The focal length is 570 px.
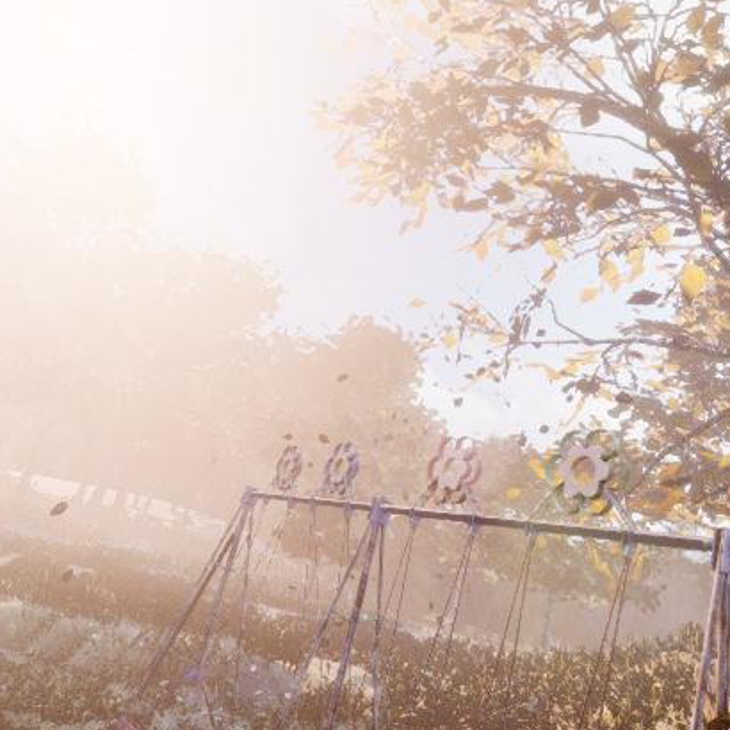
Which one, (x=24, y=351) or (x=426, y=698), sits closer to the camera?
(x=426, y=698)

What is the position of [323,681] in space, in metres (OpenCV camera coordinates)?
(-1.43, 11.07, 20.04)

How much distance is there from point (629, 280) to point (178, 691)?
24.7 metres

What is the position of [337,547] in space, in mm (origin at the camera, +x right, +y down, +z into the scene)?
(-1750, 12067, 37812)

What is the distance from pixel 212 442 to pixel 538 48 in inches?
2725

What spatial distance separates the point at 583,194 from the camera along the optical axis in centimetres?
1919

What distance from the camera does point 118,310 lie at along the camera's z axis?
213 ft

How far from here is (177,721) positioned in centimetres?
1552

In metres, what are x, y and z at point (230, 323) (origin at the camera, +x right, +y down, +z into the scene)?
(-17.59, -5.56, 75.94)

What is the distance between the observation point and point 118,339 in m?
58.0

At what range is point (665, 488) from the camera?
22.6 metres

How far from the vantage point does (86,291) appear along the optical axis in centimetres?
6543

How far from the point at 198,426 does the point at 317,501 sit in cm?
6624

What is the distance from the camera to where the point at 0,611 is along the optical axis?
19.2 m

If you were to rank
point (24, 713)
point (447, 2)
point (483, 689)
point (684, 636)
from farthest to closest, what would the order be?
1. point (483, 689)
2. point (684, 636)
3. point (447, 2)
4. point (24, 713)

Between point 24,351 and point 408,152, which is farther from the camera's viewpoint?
point 24,351

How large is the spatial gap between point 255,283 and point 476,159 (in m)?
52.9

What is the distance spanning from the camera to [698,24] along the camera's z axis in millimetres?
13722

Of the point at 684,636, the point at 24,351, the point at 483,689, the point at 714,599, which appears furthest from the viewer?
the point at 24,351

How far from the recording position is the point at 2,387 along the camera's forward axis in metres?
52.6

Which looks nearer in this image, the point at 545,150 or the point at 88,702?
the point at 88,702

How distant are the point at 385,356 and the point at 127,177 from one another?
3755cm

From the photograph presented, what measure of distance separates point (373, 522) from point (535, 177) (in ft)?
47.1
